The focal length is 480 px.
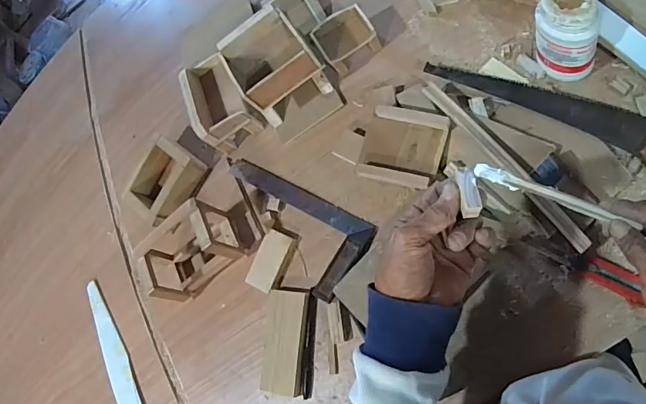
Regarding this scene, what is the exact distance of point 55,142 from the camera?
101.9 cm

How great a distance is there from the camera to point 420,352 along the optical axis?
34.8 cm

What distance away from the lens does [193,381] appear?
26.66 inches

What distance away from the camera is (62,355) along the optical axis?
833mm

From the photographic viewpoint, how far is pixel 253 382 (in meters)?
0.633

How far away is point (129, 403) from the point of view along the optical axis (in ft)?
2.341

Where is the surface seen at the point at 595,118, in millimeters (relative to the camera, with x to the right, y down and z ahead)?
(332, -121, 524)

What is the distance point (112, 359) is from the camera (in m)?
0.754

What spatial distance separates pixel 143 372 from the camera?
2.371ft

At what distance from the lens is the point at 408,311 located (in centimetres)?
35.2
